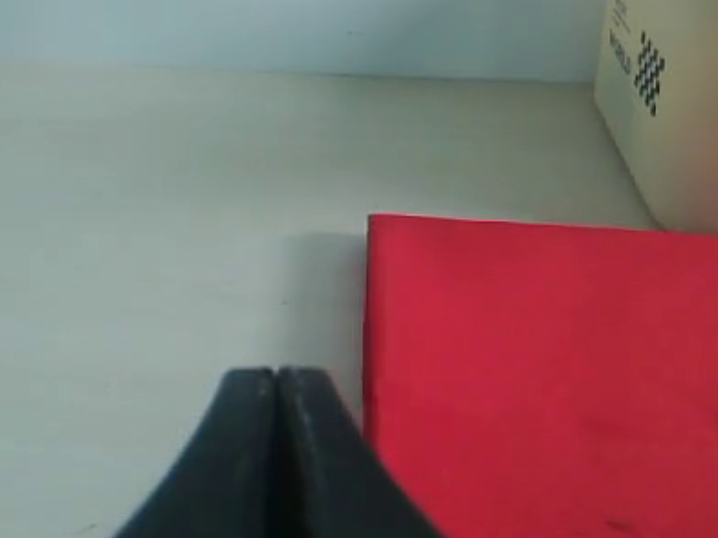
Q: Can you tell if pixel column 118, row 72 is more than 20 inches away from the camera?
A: yep
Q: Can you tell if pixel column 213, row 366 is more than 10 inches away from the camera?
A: yep
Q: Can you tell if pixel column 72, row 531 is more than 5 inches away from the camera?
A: yep
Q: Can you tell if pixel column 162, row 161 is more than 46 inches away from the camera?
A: nope
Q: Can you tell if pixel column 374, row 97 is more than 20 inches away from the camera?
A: yep
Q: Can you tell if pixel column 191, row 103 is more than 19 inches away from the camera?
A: yep
